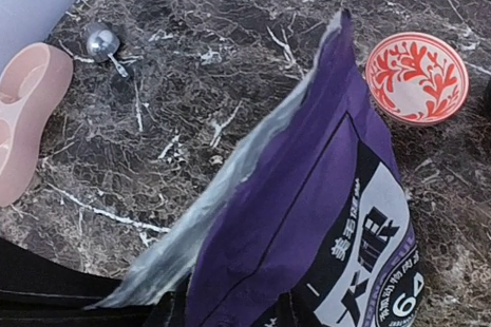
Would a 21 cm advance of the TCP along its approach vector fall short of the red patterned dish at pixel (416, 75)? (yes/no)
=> Yes
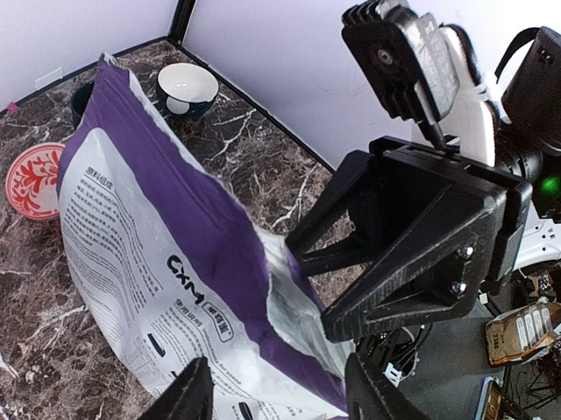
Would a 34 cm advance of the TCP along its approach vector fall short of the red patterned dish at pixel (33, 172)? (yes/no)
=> No
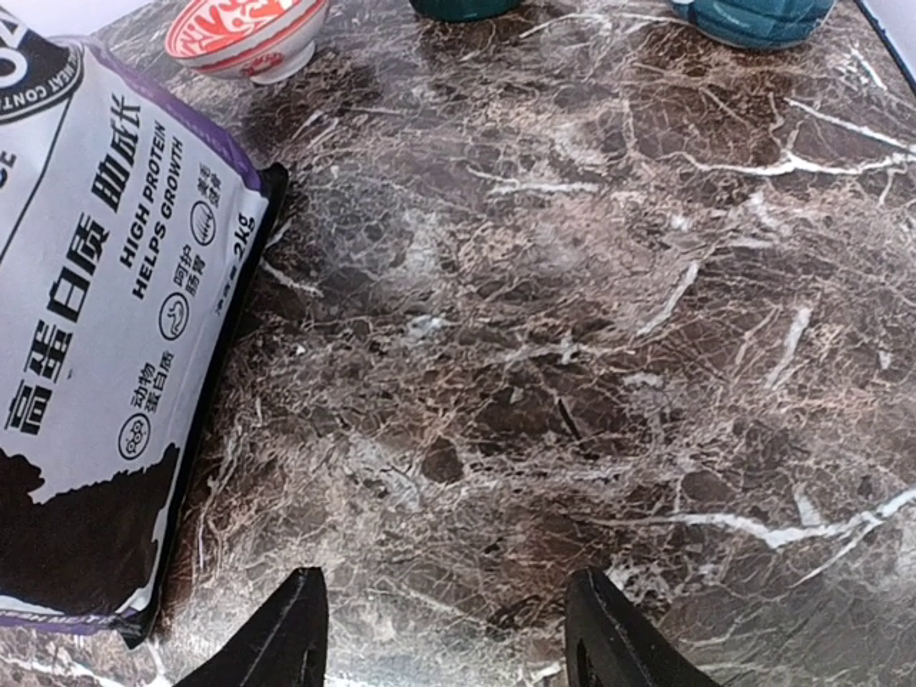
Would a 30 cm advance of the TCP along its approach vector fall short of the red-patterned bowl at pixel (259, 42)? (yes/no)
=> No
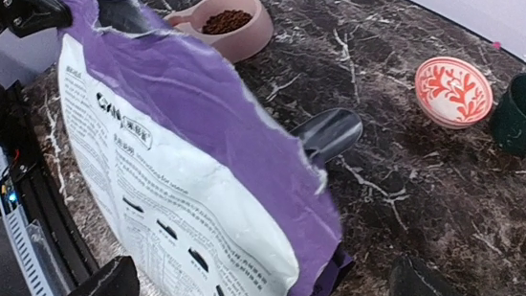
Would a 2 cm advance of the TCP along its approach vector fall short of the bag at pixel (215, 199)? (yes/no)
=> Yes
